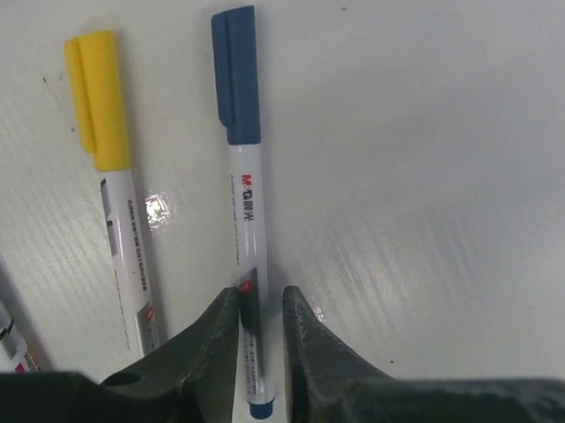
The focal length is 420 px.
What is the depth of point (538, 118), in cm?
14.8
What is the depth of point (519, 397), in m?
0.034
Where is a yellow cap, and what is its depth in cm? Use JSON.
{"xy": [91, 53], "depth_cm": 11.9}
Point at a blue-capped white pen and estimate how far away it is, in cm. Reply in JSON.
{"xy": [232, 26], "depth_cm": 12.3}
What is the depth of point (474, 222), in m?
0.154
